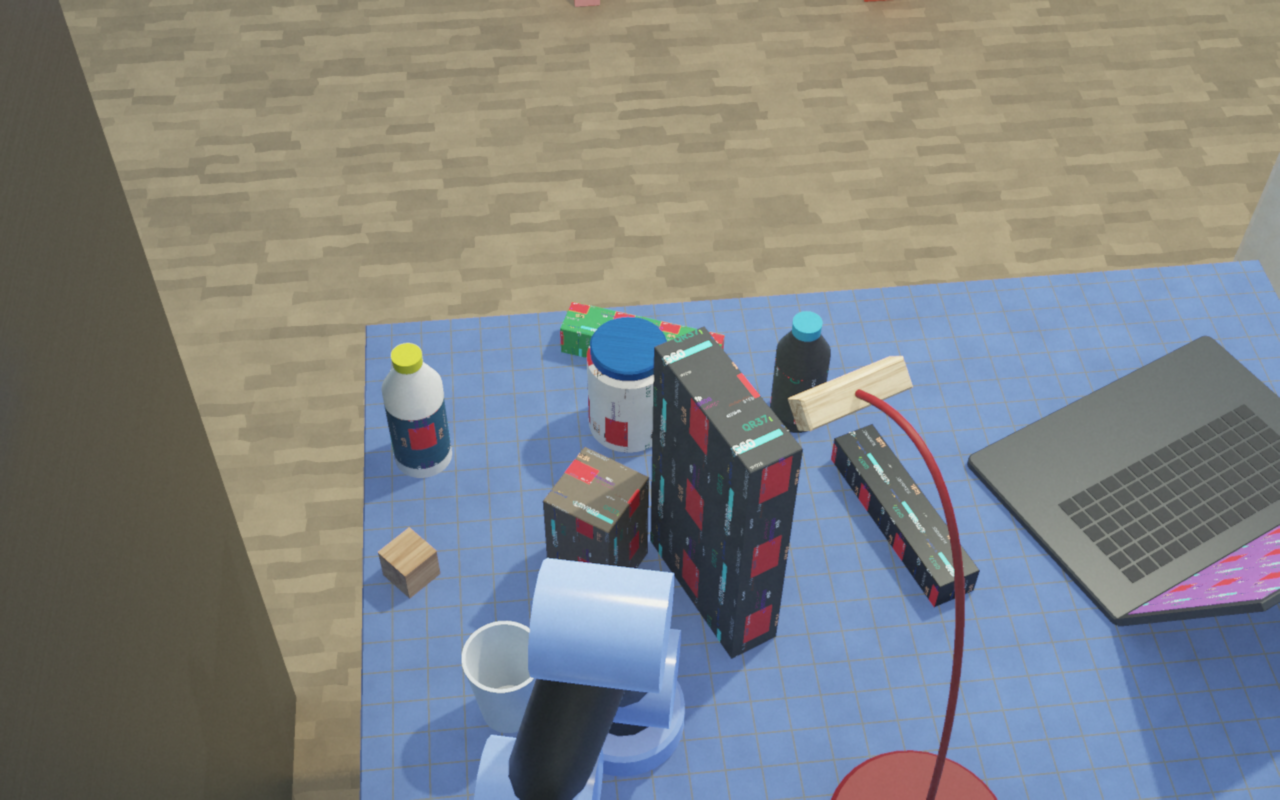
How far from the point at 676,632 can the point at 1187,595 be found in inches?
19.30

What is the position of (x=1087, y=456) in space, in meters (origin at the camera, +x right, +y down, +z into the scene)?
(0.471, 0.059, 1.597)

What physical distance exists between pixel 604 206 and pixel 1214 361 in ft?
5.277

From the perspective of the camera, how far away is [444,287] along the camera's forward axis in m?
2.935

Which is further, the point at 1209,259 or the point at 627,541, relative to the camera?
the point at 1209,259

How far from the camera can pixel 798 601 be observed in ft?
4.901

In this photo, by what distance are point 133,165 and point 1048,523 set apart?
2266 millimetres

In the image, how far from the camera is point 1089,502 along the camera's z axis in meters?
1.557

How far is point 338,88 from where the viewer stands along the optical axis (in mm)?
3320

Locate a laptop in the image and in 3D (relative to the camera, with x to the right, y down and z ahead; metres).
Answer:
(1155, 489), at (0.533, 0.093, 1.570)

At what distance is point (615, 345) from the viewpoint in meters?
1.535

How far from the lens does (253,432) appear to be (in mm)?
2702

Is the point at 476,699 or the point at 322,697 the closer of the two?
the point at 476,699

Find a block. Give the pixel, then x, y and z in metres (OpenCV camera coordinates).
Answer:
[409, 562], at (-0.224, 0.158, 1.472)

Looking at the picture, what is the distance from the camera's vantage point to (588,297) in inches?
114.96

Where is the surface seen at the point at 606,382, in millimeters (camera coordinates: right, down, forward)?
(-34, -18, 1528)

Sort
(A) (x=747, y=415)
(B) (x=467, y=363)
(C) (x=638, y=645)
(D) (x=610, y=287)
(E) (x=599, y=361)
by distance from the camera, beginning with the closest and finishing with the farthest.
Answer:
(C) (x=638, y=645) → (A) (x=747, y=415) → (E) (x=599, y=361) → (B) (x=467, y=363) → (D) (x=610, y=287)

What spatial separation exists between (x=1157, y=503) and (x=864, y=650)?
1.170ft

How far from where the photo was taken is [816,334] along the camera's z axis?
5.032ft
